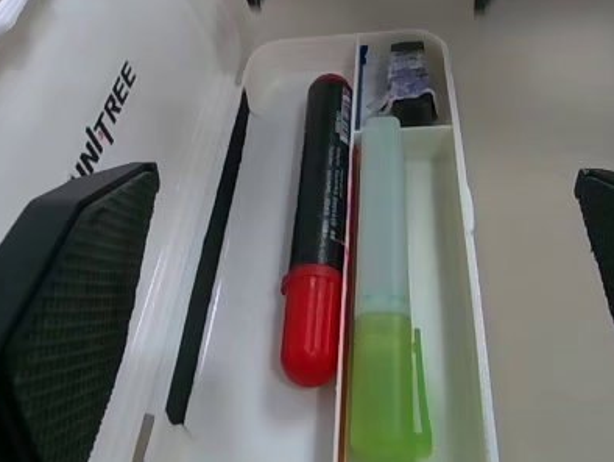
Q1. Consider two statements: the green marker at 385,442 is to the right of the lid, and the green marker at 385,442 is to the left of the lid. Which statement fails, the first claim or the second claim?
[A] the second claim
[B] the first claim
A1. [A] the second claim

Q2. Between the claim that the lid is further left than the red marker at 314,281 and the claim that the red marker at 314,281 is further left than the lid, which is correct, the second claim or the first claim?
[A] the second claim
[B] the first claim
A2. [B] the first claim

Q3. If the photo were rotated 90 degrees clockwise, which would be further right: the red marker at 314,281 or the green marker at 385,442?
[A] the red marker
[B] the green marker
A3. [A] the red marker

